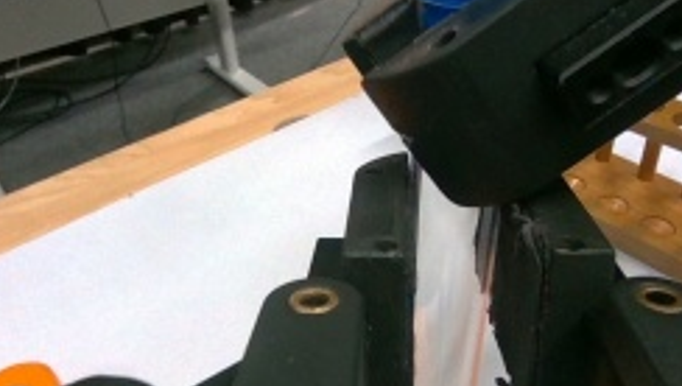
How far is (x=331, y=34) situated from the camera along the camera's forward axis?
2214mm

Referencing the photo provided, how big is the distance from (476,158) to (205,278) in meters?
0.302

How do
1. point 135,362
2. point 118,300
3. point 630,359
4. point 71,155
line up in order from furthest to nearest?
point 71,155 → point 118,300 → point 135,362 → point 630,359

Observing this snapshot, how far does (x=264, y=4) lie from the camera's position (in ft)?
8.144

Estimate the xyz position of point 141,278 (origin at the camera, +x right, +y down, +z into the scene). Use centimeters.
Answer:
(-11.4, 4.9, 36.2)

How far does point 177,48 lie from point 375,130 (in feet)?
6.109

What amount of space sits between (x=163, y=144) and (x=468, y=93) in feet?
1.561

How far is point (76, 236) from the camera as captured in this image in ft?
1.306

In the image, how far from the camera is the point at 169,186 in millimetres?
433

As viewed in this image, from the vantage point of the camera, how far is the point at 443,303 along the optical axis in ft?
0.294

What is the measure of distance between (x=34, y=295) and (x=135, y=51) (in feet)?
6.478

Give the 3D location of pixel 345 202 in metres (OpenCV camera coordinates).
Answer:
(0.004, 0.006, 0.402)

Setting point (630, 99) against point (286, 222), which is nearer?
point (630, 99)

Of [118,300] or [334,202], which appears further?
[334,202]

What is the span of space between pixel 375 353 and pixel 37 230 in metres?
0.415

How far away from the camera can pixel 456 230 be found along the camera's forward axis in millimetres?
85

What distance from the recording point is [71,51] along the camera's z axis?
211.2cm

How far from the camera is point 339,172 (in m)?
0.433

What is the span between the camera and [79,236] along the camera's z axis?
39.8 cm

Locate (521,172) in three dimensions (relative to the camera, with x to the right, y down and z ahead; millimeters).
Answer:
(23, -3, 76)

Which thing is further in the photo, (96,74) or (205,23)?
(205,23)

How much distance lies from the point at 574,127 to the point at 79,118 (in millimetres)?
1925

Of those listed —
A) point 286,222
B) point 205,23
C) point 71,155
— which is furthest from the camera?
point 205,23
